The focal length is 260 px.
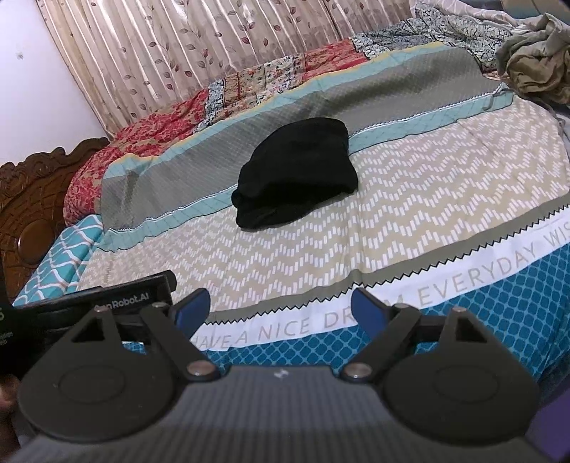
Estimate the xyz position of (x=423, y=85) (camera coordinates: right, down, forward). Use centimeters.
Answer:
(33.9, -33.5, 48.6)

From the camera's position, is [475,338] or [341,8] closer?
[475,338]

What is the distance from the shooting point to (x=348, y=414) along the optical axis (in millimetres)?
41

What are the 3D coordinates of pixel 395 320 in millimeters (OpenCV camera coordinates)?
(41, 31, 81)

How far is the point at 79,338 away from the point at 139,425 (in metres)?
0.05

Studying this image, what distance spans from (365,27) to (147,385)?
1.38 m

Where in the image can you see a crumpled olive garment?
(534, 67)

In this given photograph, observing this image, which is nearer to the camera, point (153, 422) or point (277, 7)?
point (153, 422)

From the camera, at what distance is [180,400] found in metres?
0.04

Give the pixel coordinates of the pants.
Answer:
[295, 177]

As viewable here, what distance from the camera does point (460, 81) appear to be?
1.457ft

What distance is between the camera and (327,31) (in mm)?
967

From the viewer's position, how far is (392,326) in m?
0.08

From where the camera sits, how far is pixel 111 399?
40 millimetres

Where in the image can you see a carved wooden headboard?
[32,213]

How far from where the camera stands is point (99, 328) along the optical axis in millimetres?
75

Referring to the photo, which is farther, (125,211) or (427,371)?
(125,211)

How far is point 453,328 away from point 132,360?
0.10m

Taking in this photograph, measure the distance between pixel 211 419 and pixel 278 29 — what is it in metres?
1.33

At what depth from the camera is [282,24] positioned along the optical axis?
37.55 inches
